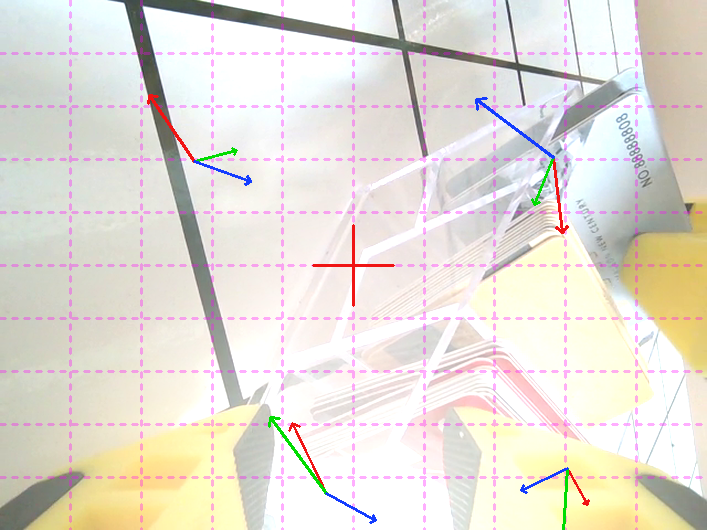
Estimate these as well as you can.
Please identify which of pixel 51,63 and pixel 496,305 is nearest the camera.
pixel 51,63
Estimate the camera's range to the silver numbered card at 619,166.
11 centimeters
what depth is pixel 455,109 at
19 centimeters
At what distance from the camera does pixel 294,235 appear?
12 centimeters
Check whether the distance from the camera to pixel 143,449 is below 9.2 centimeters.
yes
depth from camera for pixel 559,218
10 centimeters
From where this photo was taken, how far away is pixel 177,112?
10 centimeters
